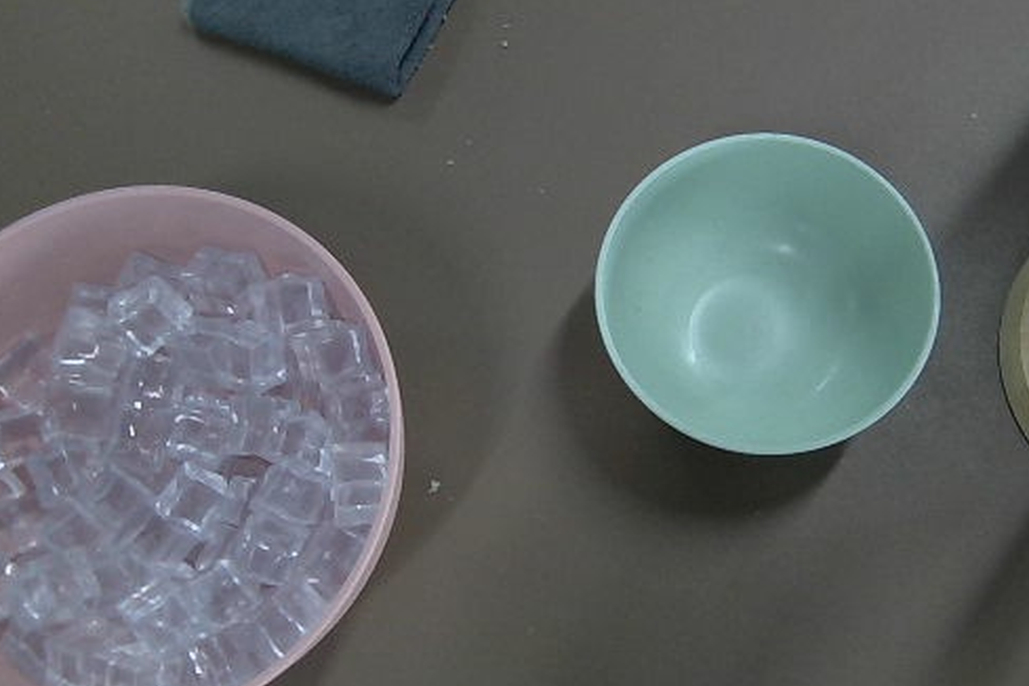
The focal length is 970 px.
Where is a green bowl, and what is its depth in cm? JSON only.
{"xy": [767, 274], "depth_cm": 43.5}
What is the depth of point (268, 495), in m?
0.38
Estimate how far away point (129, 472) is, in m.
0.39
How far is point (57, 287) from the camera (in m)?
0.39
